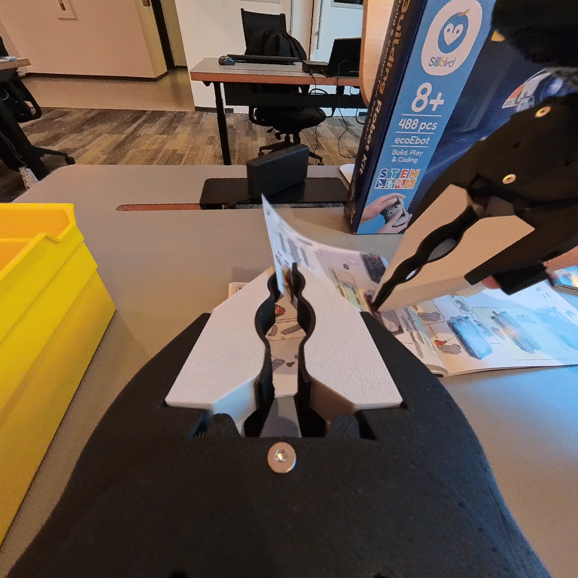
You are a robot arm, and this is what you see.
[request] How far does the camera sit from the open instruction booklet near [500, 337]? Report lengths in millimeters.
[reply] Estimated at 225 mm.
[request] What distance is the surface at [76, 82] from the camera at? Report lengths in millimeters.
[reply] About 4488 mm from the camera.
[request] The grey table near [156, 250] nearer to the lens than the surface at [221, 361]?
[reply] No.
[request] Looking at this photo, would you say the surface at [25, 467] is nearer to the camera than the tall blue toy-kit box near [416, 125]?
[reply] Yes.
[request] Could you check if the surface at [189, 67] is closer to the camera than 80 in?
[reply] No.
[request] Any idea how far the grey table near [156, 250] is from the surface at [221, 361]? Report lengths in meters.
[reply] Around 0.273 m.
